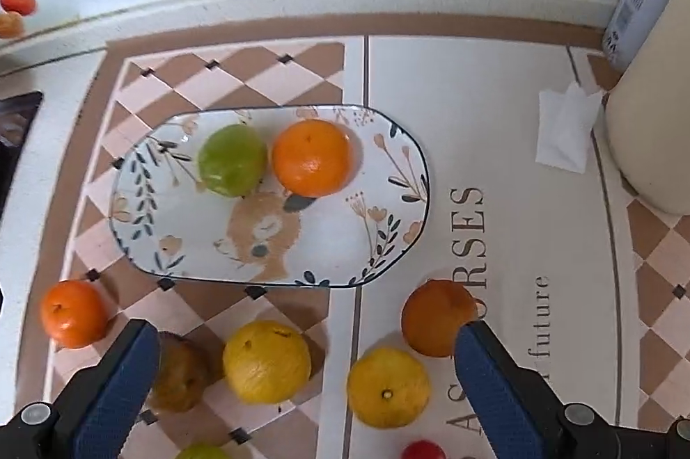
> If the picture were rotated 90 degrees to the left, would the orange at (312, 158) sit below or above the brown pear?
above
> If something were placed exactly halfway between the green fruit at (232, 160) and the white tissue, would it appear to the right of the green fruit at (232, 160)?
yes
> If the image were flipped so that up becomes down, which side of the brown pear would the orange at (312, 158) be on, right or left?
right
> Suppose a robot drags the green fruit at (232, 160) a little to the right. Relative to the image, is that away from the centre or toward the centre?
toward the centre
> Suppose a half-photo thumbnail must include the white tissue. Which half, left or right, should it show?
right
